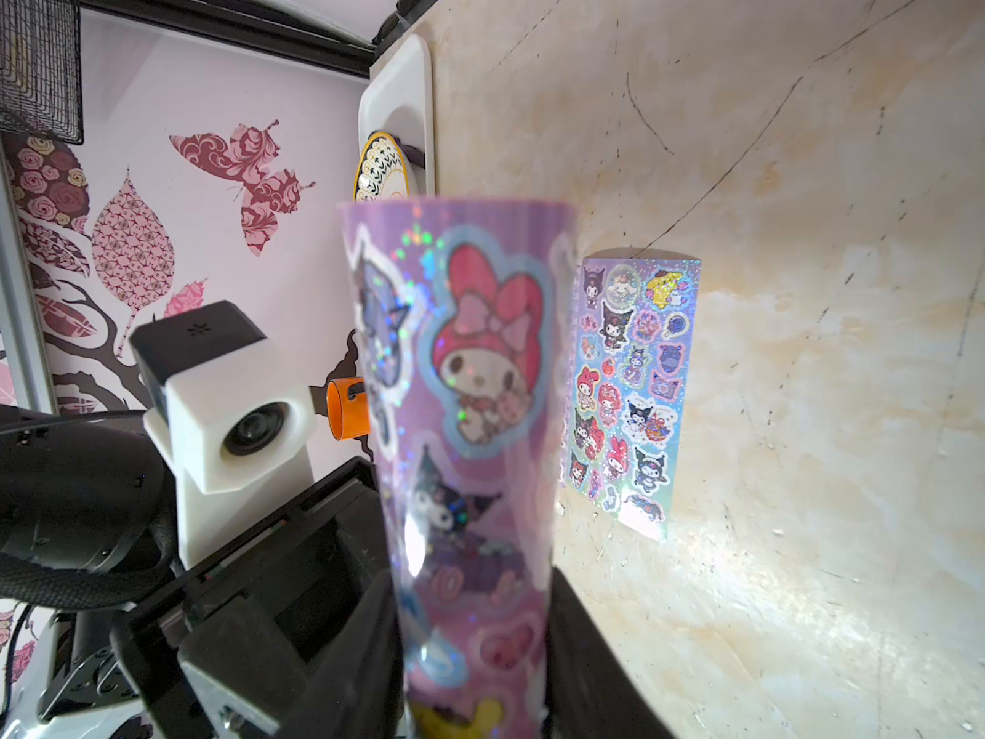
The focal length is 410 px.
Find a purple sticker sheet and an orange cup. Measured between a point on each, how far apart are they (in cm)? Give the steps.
Purple sticker sheet: pixel (635, 296), depth ≈ 26.9 cm
Orange cup: pixel (347, 391), depth ≈ 60.2 cm
Gap across the image ≈ 29.5 cm
Depth gap = 60.2 - 26.9 = 33.3 cm
Total distance = √(gap across the image² + depth gap²) = √(29.5² + 33.3²) = 44.5 cm
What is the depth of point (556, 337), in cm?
5.7
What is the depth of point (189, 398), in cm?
10.6
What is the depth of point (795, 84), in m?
0.191
